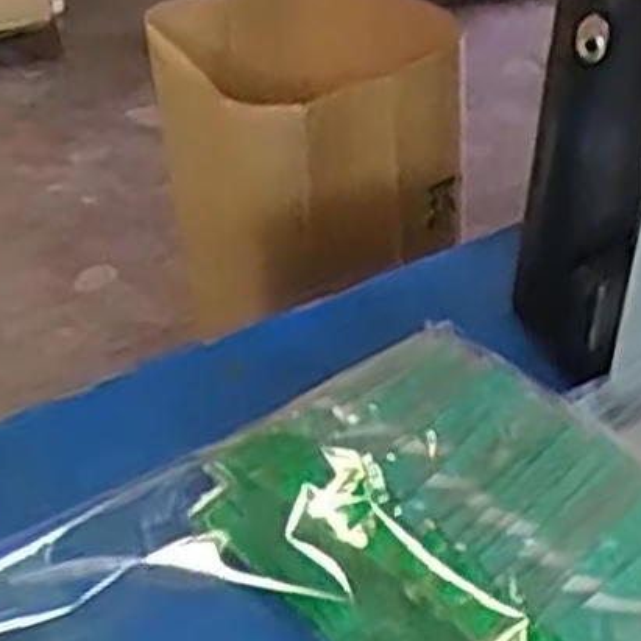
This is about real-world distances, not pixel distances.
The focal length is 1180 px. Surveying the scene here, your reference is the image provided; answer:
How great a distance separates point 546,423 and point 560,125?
16.7 centimetres

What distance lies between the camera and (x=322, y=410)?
0.54 m

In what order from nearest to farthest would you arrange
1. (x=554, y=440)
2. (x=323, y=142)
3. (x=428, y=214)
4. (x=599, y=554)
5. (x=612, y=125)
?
1. (x=599, y=554)
2. (x=554, y=440)
3. (x=612, y=125)
4. (x=323, y=142)
5. (x=428, y=214)

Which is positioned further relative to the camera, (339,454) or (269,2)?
(269,2)

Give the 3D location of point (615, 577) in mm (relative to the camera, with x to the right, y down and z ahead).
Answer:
(117, 102, 465)

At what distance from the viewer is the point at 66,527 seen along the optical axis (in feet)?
1.75

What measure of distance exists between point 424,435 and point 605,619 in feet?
0.37

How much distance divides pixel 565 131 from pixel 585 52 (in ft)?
0.17

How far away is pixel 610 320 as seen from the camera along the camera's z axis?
0.61 meters

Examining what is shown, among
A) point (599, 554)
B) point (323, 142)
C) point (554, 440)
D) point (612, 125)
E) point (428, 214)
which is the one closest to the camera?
point (599, 554)

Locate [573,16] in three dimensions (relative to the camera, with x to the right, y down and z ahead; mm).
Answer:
(123, -149, 567)

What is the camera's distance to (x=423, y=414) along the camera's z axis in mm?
536

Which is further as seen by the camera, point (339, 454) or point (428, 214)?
point (428, 214)

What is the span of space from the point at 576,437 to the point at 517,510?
59 mm

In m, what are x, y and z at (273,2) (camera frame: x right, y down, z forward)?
(-0.044, -0.302, 1.120)

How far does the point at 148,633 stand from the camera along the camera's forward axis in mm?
504

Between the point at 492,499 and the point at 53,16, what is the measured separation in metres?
2.05

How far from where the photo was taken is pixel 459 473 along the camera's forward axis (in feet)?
1.66

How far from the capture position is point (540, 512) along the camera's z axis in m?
0.49

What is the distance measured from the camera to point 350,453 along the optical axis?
513mm

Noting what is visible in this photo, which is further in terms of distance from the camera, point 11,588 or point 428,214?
point 428,214

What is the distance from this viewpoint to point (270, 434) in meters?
0.54

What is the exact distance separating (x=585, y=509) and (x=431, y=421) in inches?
3.09
